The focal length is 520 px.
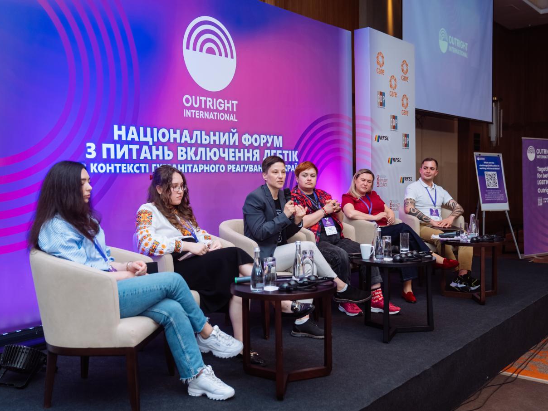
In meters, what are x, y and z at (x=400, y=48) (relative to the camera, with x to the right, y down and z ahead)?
(1.45, -1.79, 5.88)

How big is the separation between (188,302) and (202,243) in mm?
681

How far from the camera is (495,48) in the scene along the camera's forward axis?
9689 mm

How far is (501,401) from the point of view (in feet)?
9.46

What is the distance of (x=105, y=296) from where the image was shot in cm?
215

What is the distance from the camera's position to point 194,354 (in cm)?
228

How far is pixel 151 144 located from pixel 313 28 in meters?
2.35

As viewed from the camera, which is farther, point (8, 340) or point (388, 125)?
point (388, 125)

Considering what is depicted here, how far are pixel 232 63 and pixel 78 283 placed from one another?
2.66 meters

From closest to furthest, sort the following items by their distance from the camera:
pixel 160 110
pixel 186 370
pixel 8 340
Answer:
pixel 186 370 → pixel 8 340 → pixel 160 110

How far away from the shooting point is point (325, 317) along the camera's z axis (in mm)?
2537

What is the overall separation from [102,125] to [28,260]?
0.98 m

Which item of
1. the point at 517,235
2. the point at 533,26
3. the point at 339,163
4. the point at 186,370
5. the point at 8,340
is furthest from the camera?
the point at 533,26

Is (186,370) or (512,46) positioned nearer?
(186,370)

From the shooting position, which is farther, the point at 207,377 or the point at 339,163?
the point at 339,163

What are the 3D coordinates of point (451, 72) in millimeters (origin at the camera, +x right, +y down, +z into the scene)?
(2405, -1807, 6960)

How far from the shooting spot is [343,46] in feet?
18.4

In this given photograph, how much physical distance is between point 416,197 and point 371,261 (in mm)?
2070

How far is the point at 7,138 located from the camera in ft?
9.82

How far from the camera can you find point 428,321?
3324 mm

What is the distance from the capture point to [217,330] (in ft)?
8.86

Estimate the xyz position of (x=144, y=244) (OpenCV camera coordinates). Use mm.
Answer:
(-726, 218, 2907)

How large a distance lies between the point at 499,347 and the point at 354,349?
1.09 metres
